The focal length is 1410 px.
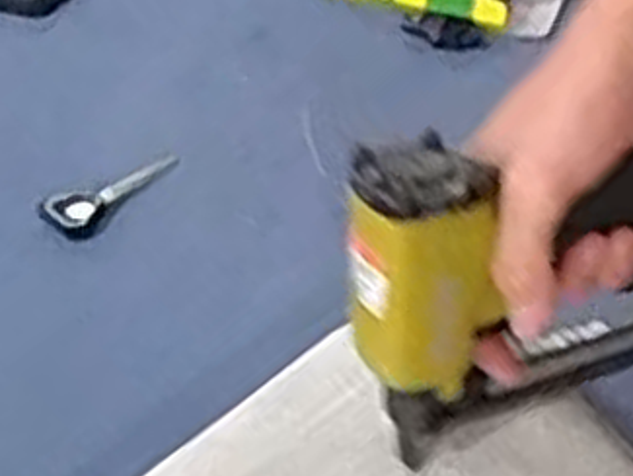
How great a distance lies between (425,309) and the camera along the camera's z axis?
1.808ft

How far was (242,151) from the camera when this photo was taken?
832mm

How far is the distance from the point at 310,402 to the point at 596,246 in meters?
0.154

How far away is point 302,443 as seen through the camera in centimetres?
61.8

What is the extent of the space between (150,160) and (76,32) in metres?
0.141

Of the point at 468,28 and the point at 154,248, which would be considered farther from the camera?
the point at 468,28

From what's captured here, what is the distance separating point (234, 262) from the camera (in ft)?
2.531

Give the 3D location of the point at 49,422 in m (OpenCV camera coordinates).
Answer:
(-0.130, 0.090, 0.708)

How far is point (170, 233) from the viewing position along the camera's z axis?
79.4cm

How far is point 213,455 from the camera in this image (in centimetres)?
62.2

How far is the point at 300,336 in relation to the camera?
28.75 inches

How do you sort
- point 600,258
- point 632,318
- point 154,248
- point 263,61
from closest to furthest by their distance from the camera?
1. point 600,258
2. point 632,318
3. point 154,248
4. point 263,61

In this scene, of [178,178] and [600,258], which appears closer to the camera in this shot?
[600,258]

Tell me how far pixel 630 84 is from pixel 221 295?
29.7 cm

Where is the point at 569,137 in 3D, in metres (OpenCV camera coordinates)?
(0.096, -0.038, 0.531)

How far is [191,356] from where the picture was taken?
73.0 cm

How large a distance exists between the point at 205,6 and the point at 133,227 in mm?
200

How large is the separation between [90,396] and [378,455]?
177mm

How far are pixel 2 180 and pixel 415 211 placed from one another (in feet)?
1.223

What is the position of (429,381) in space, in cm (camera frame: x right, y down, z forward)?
(4.5, 5.7, 55.9)

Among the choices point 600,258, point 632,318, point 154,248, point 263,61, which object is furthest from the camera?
point 263,61

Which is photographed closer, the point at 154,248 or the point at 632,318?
the point at 632,318

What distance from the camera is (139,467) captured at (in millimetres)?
695
